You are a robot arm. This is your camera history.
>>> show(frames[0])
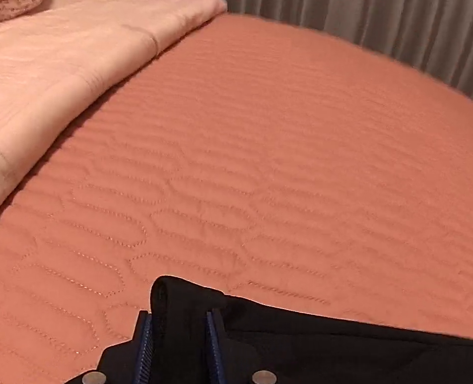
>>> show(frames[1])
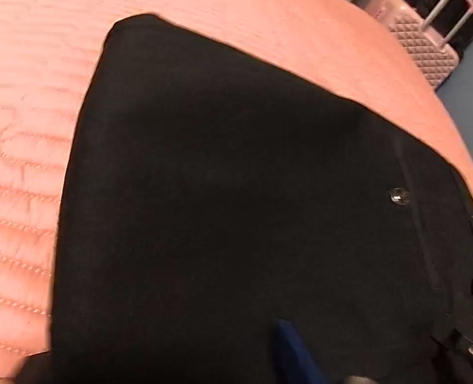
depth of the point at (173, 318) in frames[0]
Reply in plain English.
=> Its depth is about 124 mm.
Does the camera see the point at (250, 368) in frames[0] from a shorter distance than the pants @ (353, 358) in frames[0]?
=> Yep
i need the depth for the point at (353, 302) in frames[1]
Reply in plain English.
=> The camera is 159 mm from the point at (353, 302) in frames[1].
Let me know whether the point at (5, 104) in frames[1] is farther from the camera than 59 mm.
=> Yep
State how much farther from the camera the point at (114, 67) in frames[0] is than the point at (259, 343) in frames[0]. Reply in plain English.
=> The point at (114, 67) in frames[0] is 157 mm farther back.
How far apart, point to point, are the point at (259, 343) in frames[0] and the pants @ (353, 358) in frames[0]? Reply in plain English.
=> It's about 51 mm.
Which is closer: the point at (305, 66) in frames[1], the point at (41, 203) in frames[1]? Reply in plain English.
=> The nearer one is the point at (41, 203) in frames[1].
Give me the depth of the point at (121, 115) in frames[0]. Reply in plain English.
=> Looks like 259 mm.
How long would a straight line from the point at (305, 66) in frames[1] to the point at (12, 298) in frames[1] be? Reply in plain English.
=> Around 331 mm, point to point.
